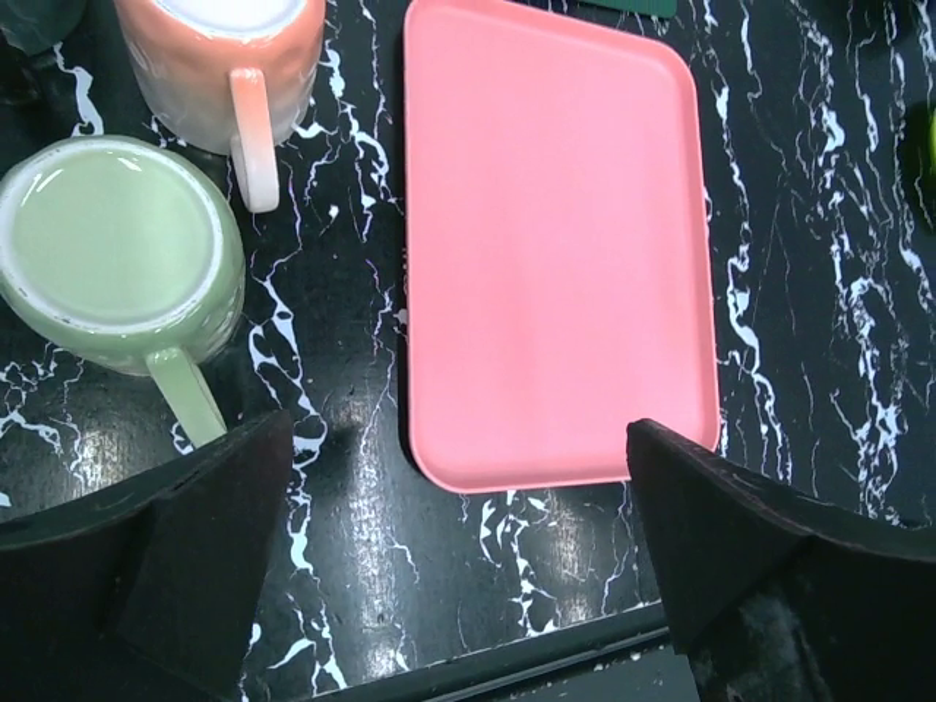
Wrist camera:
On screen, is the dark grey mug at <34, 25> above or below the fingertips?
The dark grey mug at <34, 25> appears above the fingertips in the photo.
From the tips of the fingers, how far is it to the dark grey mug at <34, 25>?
Looks like 30 centimeters.
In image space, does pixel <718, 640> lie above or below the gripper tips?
In the photo, pixel <718, 640> is below the gripper tips.
